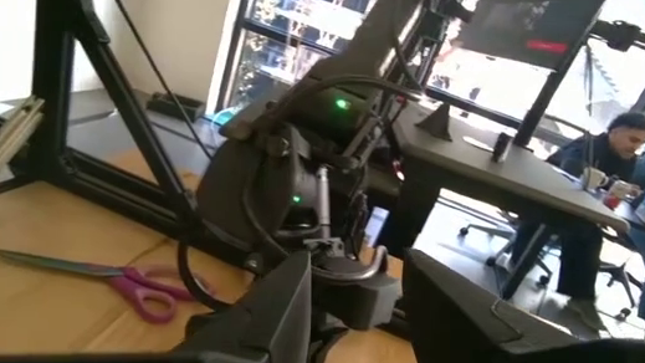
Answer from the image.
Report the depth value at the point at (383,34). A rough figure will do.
14 inches
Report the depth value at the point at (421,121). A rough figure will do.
38 inches
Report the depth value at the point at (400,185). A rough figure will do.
30 inches
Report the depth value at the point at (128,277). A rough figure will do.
16 inches
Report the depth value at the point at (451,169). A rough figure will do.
29 inches
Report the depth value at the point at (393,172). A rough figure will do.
32 inches
